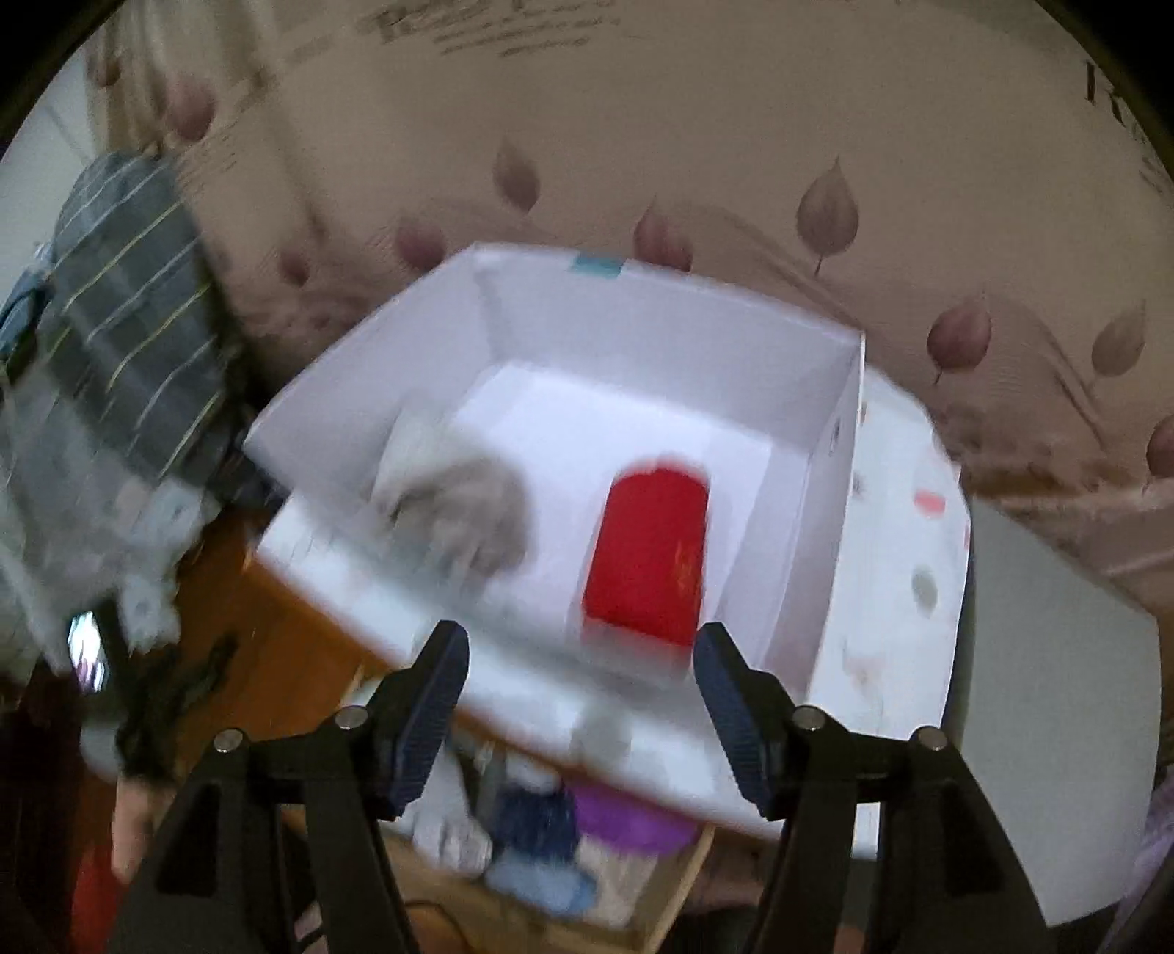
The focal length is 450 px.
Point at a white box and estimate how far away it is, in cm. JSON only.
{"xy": [837, 514], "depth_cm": 17.7}
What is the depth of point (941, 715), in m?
0.219
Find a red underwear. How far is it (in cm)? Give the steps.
Position in the image: (650, 557)
Endpoints: (597, 536), (703, 564)
Apparent span = sqrt((703 - 597)^2 + (564 - 536)^2) = 110 px
Physical span ≈ 5.9 cm
Depth = focal length * physical span / apparent span = 450 * 5.9 / 110 = 24.1 cm
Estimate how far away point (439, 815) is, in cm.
30.8
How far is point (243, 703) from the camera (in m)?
0.655
